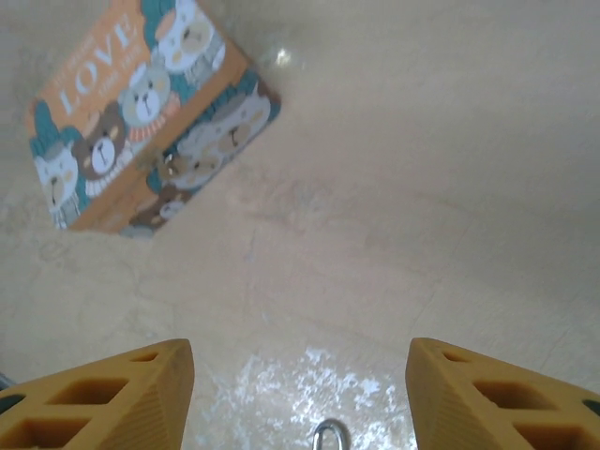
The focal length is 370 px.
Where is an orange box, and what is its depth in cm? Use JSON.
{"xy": [157, 98], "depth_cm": 23.2}
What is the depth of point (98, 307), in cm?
33.1
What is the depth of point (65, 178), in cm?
26.1
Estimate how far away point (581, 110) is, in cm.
19.2
